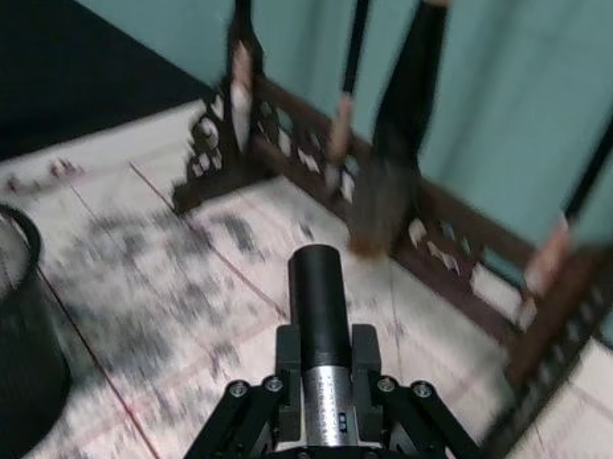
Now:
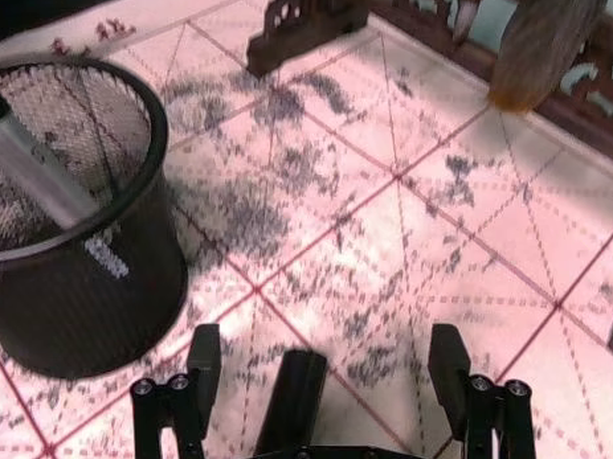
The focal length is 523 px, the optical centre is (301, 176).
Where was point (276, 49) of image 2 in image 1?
[196, 193]
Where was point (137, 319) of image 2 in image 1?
out of view
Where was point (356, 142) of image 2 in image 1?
[253, 279]
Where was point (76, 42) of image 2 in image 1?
[28, 179]
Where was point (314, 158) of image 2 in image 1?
[212, 291]
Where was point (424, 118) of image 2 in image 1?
hidden
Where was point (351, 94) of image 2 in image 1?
[258, 235]
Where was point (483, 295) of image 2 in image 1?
hidden
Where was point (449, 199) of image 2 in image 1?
hidden
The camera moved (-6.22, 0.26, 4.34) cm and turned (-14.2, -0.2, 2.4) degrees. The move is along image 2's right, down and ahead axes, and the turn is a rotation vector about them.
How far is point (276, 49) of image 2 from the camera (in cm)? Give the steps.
In image 1: (196, 193)
Lens distortion: small
Without the rotation = (196, 193) rotated by (14.2, 0.2, -2.4) degrees = (194, 66)
Disparity in x = 194 - 276 = -82 px
Pixels from centre = 194 - 301 = -107 px
Depth = (focal length * move right - pixels from centre * move ahead) / disparity = (523 * (-6.22) - (-107) * 4.34) / (-82) = (-3253.06 - (-464.38)) / (-82) = -2788.68 / (-82) = 34.0 cm
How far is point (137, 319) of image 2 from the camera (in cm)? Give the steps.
In image 1: out of view, so can't triangulate
Estimated depth ≈ 20.0 cm
